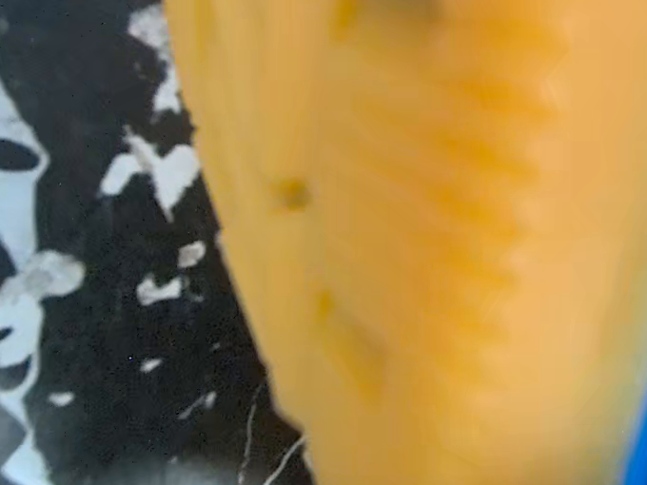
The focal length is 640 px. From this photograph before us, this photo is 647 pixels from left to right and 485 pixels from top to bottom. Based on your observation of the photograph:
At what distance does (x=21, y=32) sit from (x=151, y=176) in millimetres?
26

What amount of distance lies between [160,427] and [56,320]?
0.97 inches

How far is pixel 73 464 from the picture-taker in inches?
4.66

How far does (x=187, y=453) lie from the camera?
0.123 meters

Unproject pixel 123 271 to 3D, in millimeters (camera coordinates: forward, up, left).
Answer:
(111, -3, 31)

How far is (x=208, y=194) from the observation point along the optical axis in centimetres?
10.9

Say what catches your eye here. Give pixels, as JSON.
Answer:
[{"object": "orange sole", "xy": [423, 87]}]

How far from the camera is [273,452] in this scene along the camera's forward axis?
12.7 cm

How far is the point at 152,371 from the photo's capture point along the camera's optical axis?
117mm

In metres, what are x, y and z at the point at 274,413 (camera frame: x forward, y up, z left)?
(0.125, -0.028, 0.008)

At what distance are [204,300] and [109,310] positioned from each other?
0.014m

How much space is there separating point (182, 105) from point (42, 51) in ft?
0.066

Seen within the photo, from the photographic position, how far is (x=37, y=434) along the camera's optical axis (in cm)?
11.5

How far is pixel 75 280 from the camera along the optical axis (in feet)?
0.359

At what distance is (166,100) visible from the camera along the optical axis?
10.4cm
